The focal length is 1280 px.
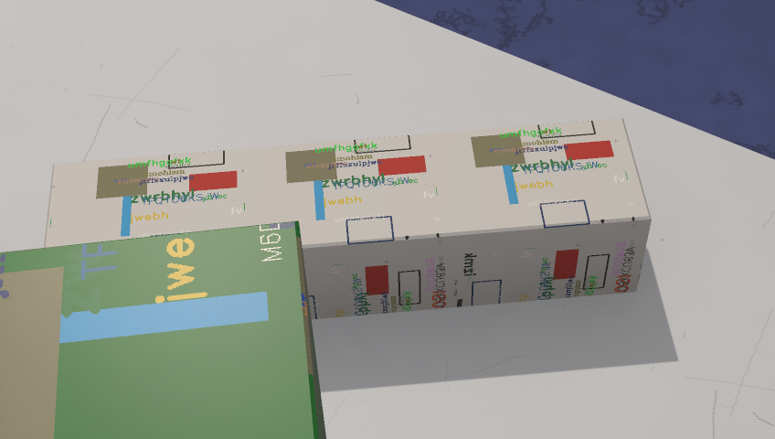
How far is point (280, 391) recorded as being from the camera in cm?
22.6

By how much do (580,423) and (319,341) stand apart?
0.298 ft

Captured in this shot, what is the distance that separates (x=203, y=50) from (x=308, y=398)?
320 millimetres

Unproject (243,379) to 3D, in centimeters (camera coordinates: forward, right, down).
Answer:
(22.8, -2.6, 2.8)

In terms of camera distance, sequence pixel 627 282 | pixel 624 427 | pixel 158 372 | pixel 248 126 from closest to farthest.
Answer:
1. pixel 158 372
2. pixel 624 427
3. pixel 627 282
4. pixel 248 126

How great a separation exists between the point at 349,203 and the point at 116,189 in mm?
77

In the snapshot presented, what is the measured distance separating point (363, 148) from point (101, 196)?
0.288 ft

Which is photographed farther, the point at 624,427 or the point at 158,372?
the point at 624,427

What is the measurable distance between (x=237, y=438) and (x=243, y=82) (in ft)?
1.00

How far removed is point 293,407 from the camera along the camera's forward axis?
224 mm

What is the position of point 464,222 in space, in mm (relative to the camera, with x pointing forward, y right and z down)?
(408, 25, 1)

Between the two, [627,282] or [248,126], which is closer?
[627,282]

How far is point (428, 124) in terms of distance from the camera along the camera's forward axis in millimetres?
492

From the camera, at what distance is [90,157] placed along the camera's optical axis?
0.49 metres

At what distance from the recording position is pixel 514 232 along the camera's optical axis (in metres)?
0.41

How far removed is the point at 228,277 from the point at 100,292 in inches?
0.96

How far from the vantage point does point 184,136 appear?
49.2 centimetres

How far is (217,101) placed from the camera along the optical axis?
503mm

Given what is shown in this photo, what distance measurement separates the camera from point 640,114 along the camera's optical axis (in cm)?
49.3

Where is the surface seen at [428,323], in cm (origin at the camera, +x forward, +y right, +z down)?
(43.4, 1.4, 3.5)

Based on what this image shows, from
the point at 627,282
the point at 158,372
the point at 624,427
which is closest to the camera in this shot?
the point at 158,372

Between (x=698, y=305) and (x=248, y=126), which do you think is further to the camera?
(x=248, y=126)

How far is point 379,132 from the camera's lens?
1.610ft
